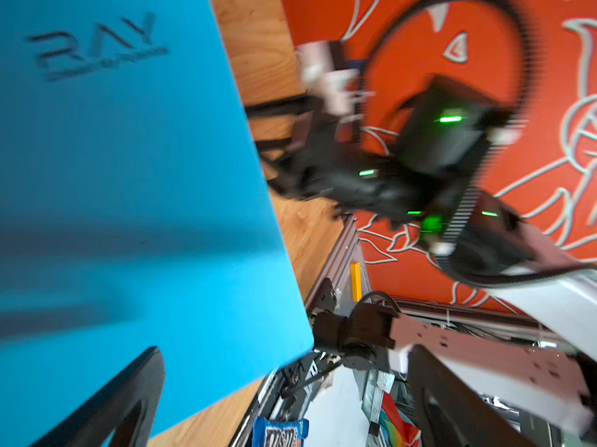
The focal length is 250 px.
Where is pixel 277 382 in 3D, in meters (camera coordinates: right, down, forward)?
(-0.033, 0.229, 0.393)

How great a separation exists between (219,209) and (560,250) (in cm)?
31.7

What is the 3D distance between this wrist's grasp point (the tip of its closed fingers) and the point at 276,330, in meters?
0.07

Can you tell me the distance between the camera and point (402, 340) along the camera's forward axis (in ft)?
1.21

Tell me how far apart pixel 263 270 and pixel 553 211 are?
0.60 meters

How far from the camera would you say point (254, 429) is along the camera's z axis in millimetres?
341

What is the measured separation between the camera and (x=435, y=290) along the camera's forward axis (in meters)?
0.70

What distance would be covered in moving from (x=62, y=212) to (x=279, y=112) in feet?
0.48

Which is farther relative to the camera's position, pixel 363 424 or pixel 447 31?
pixel 363 424

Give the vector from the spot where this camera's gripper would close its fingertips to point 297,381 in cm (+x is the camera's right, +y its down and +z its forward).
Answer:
(0.3, 19.4, 32.4)

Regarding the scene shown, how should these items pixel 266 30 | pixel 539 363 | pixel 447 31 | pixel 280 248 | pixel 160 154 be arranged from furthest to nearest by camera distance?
1. pixel 447 31
2. pixel 266 30
3. pixel 539 363
4. pixel 280 248
5. pixel 160 154

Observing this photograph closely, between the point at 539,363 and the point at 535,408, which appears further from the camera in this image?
the point at 539,363

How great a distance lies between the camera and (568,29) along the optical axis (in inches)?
14.66

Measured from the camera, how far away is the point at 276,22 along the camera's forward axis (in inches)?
16.40

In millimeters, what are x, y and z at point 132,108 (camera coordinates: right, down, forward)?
(-79, -51, 113)

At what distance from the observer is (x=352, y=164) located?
22.9 centimetres

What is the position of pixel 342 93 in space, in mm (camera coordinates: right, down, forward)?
(42, -119, 245)

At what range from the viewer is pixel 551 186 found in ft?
1.56

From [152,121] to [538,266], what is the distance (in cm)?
30.9

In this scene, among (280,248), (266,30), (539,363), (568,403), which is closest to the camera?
(280,248)

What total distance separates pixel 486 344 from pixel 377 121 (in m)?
0.41

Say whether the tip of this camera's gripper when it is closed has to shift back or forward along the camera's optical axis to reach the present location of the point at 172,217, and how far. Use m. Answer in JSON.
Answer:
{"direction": "forward", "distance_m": 0.031}

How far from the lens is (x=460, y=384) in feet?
0.25

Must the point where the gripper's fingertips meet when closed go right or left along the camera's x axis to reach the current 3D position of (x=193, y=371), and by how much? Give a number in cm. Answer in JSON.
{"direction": "left", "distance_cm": 5.1}

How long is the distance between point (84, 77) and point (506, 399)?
46.3cm

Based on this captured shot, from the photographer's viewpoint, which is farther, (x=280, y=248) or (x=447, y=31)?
(x=447, y=31)

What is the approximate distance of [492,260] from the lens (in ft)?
0.74
